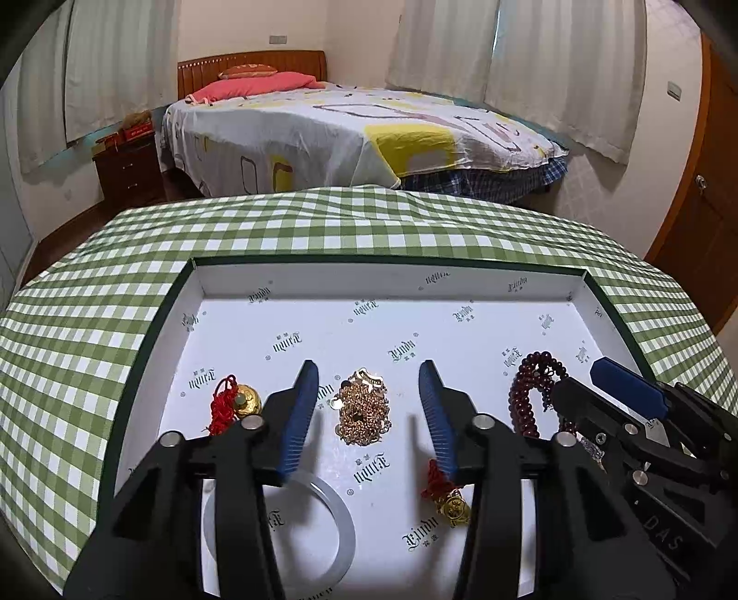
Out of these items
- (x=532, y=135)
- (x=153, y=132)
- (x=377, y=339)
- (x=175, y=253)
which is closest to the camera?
(x=377, y=339)

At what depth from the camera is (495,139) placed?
748mm

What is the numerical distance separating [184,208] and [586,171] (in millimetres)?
1773

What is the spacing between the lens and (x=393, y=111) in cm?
58.2

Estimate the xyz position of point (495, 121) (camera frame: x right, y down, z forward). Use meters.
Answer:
(0.572, -0.802, 1.019)

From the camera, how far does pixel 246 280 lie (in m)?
0.190

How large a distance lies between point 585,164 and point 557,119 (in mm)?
299

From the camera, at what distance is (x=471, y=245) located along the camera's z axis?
0.257 meters

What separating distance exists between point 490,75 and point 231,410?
1.919m

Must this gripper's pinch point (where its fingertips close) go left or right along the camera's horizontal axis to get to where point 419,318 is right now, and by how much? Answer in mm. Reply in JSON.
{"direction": "right", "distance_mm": 35}

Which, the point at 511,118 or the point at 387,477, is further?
the point at 511,118

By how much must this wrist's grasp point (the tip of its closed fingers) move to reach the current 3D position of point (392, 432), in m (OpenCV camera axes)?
(0.013, 0.036, 0.007)

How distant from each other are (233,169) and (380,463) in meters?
0.846

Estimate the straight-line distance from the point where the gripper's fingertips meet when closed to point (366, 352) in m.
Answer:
0.043

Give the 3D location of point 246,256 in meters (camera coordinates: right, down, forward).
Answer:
(-0.084, -0.029, 0.182)

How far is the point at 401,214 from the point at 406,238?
0.092 m

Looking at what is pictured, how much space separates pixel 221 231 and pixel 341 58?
8.715 ft

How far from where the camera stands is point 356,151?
15.05 inches

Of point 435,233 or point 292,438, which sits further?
point 435,233

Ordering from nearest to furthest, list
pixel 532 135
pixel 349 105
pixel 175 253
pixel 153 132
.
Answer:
1. pixel 175 253
2. pixel 349 105
3. pixel 532 135
4. pixel 153 132

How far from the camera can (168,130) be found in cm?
127.6

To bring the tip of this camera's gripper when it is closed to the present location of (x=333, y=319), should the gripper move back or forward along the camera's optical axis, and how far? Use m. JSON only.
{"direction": "forward", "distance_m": 0.060}

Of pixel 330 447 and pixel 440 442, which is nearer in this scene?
pixel 440 442

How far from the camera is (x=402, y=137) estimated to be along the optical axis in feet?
1.324

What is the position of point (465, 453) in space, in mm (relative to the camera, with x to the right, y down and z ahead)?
(27, 43, 67)

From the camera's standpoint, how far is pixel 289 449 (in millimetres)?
71

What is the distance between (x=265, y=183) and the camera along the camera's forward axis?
1.979ft
